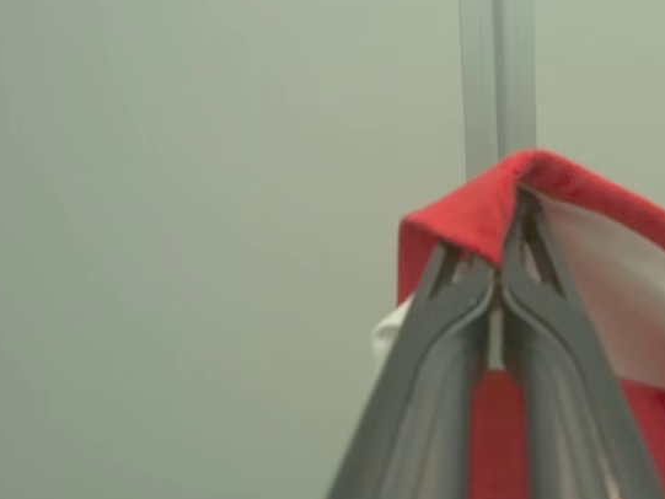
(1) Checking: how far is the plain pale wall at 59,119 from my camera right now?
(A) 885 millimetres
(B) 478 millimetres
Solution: (B)
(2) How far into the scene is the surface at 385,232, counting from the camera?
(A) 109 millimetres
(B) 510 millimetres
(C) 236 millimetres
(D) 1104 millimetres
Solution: (B)
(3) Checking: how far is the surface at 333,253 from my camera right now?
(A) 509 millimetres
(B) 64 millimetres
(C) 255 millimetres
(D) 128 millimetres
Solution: (A)
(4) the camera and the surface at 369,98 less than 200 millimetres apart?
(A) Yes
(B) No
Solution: (B)
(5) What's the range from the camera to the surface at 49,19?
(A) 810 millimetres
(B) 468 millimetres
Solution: (B)
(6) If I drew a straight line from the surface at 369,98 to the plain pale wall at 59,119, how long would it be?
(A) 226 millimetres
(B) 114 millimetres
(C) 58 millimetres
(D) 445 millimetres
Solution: (A)
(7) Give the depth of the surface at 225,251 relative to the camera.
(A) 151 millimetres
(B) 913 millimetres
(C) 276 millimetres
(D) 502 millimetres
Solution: (D)
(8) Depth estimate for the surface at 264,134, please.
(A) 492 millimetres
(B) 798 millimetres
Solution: (A)
